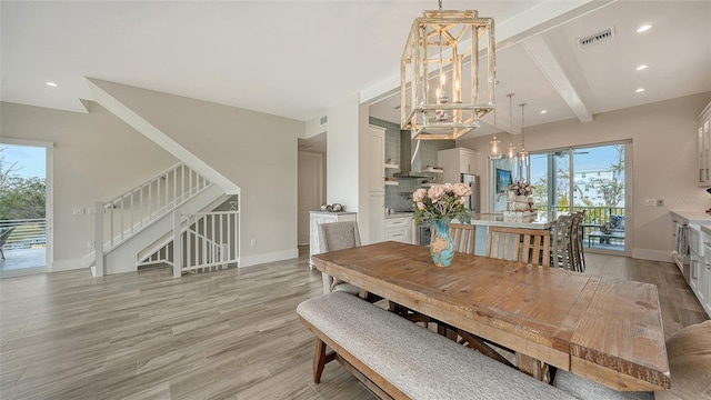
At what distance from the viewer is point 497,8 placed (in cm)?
224

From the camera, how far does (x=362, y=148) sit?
4113 mm

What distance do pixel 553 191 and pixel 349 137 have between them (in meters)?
4.98

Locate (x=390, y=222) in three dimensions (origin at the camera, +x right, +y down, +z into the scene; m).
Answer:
(0.65, 0.42, 4.86)

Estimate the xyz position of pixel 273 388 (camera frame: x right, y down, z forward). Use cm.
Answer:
(-53, 122, 169)

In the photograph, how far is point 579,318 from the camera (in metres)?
1.01

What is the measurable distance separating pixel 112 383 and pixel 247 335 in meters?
0.88

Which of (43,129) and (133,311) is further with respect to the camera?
(43,129)

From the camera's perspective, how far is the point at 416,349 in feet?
4.10

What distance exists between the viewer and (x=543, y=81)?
3.72m

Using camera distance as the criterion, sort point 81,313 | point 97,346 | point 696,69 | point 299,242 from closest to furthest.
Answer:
point 97,346 → point 81,313 → point 696,69 → point 299,242

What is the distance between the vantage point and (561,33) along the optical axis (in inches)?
103

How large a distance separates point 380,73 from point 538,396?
3.42m

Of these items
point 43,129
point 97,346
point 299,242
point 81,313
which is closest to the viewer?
point 97,346

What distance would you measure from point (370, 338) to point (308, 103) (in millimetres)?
3976

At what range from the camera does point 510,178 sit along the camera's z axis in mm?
6883

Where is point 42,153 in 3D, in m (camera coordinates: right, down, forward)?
(-5.11, -0.75, 4.27)

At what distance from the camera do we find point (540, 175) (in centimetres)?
614

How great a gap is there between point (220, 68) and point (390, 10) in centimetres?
219

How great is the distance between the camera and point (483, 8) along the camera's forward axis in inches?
87.7

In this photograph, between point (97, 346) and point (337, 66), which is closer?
point (97, 346)

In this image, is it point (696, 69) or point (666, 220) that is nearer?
point (696, 69)

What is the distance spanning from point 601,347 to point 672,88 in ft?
18.4
